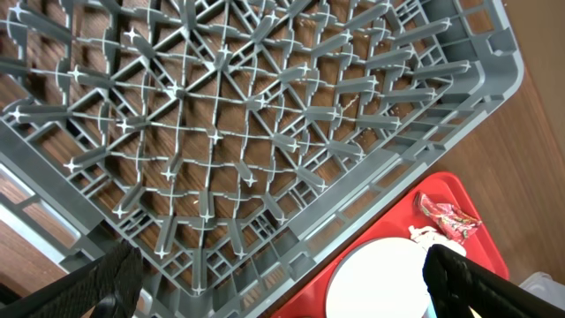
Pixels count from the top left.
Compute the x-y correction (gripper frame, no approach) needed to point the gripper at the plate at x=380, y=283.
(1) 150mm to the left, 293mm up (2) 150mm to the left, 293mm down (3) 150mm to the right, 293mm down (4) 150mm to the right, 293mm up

(3)

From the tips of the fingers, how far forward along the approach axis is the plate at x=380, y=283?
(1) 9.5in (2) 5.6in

(1)

